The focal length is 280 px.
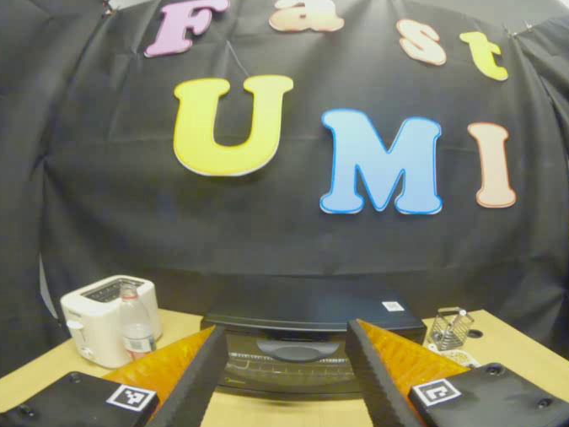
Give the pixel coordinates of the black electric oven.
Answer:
(292, 359)

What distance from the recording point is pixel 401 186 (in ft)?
2.428

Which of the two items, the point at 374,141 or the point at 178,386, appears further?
the point at 374,141

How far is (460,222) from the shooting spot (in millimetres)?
726

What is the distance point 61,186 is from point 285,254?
789 millimetres

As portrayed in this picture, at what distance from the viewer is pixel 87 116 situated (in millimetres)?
694

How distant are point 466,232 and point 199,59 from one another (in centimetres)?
108.9

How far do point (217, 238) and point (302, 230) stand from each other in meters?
0.237

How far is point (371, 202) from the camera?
0.737m

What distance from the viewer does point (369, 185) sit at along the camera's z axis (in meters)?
0.732

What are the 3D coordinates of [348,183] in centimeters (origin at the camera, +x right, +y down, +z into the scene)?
(18.0, -9.4, 73.4)

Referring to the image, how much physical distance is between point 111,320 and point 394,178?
31.64 inches

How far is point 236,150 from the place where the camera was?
0.718 meters

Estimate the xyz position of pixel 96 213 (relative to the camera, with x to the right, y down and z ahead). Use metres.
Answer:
(-0.596, 0.005, 0.708)

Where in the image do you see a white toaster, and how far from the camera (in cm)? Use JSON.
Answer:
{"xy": [110, 306], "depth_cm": 40.0}

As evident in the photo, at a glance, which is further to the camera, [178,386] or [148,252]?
[148,252]

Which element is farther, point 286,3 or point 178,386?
point 286,3

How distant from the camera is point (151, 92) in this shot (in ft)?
2.380

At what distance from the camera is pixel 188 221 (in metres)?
0.731
